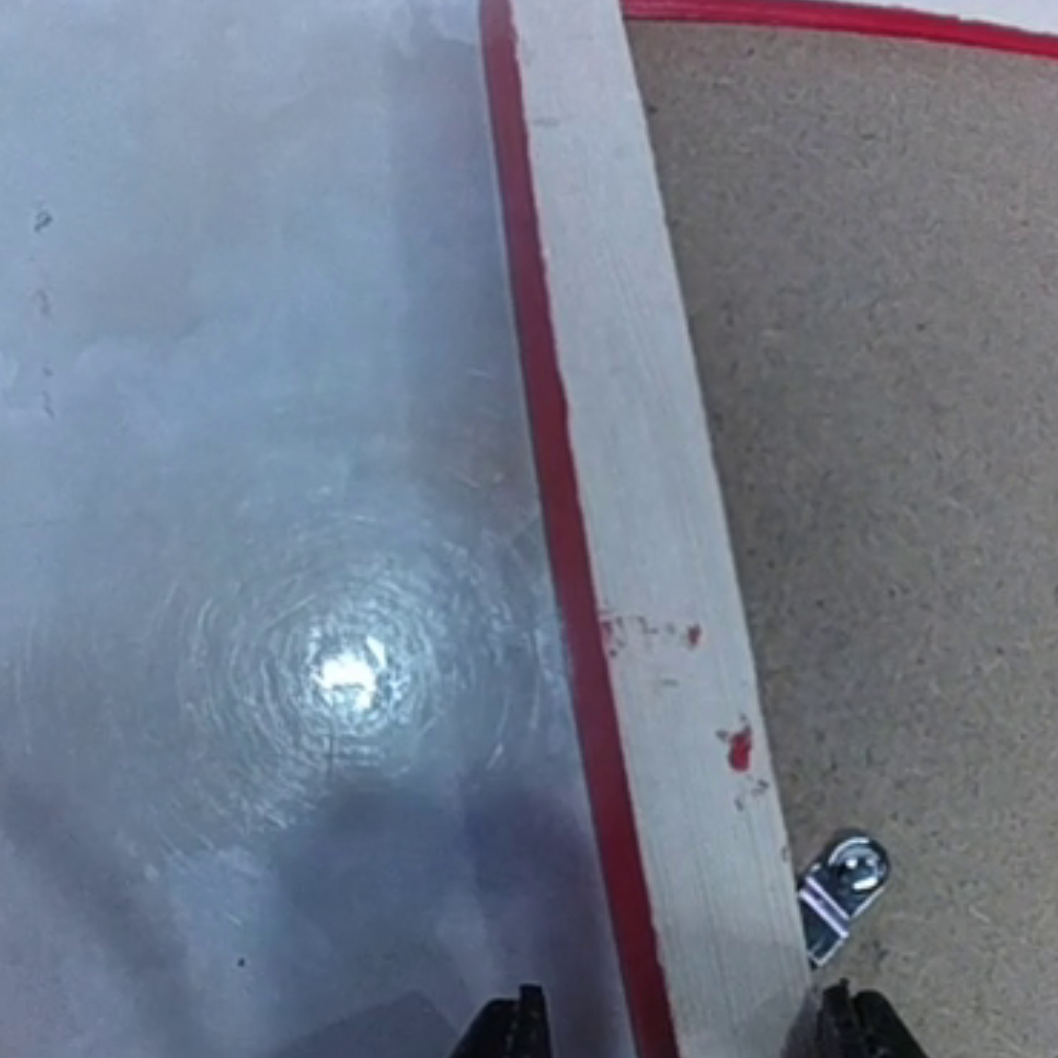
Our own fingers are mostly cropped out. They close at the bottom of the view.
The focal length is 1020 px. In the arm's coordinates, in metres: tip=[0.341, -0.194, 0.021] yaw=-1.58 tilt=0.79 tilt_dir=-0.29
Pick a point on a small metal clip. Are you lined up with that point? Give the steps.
Small metal clip: at (847, 878)
Where the gripper would land if lowered vertically: (679, 1039)
Offset right in the picture ≈ 0.022 m
Offset up in the picture ≈ 0.016 m
Picture right, in the arm's axes = (cos(yaw), sin(yaw)) = (cos(-1.58), sin(-1.58)) = (-0.009, -1.000)
Picture up, in the arm's axes = (-sin(yaw), cos(yaw)) = (1.000, -0.009)
Move = offset right × picture right + offset up × picture up = 0.022 × (-0.009, -1.000) + 0.016 × (1.000, -0.009) = (0.016, -0.022) m
Goal = tip + move = (0.341, -0.194) + (0.016, -0.022) = (0.357, -0.216) m
Length of the move = √(0.016² + (-0.022)²) = 0.027 m
Lined up (within 0.02 m)? 0.027 ≥ 0.02, so no
